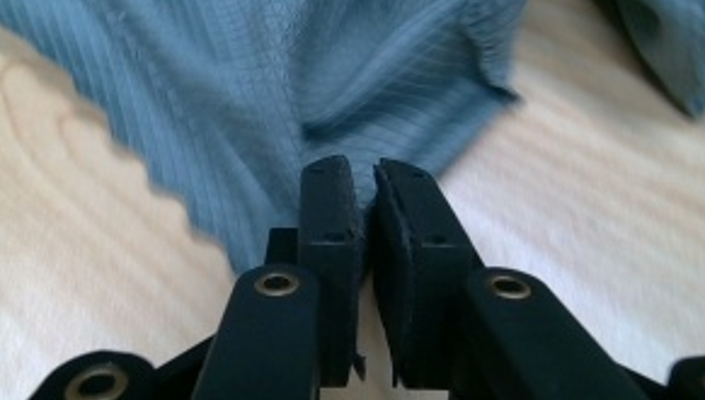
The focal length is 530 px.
Query: Who's farther from the camera here, pixel (192, 374) or pixel (405, 195)?
Result: Looks like pixel (405, 195).
Query: Who's farther from the camera here, pixel (599, 158) or pixel (238, 103)?
Result: Looks like pixel (599, 158).
Query: Who's farther from the camera here, pixel (442, 258) or pixel (122, 6)?
Result: Looks like pixel (122, 6).
Query: So how far is pixel (192, 374) from pixel (238, 103)? (in millimeters) Roughly is fine.
Result: Approximately 53 mm.
